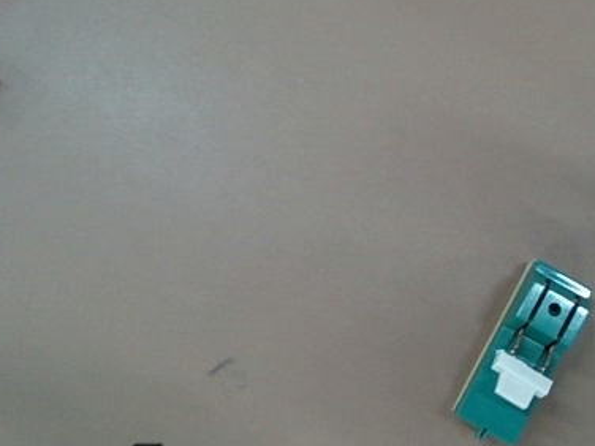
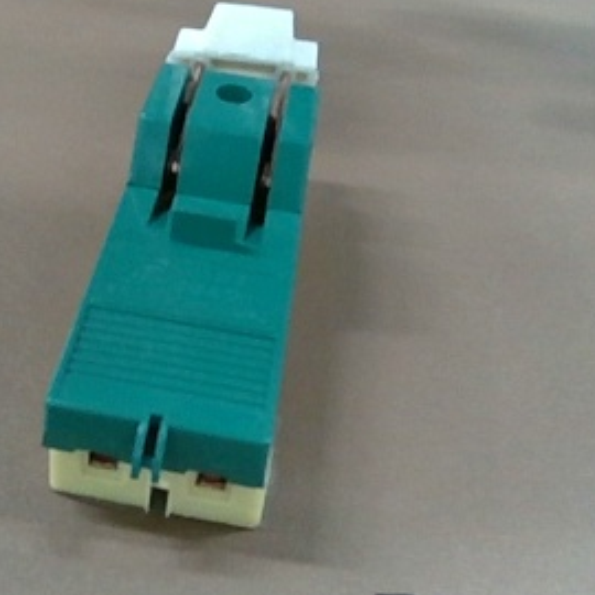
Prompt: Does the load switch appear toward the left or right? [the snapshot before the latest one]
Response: Right.

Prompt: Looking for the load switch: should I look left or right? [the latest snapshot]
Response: Left.

